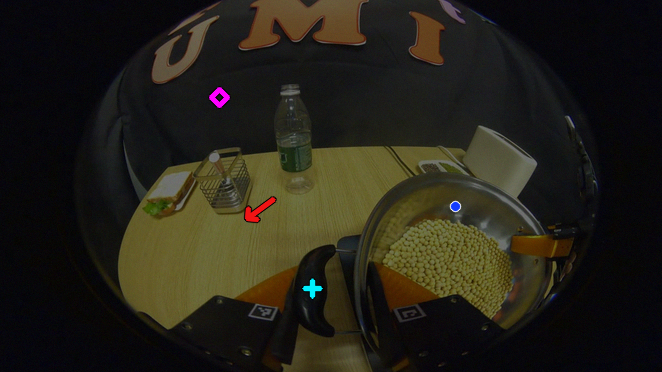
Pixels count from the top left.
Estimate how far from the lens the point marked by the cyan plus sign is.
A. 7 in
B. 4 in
B
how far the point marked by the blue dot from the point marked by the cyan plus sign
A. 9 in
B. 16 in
A
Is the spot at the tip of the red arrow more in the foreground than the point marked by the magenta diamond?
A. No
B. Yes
B
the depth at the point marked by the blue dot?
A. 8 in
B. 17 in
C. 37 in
A
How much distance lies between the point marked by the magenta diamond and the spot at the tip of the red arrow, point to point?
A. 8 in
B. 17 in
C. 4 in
B
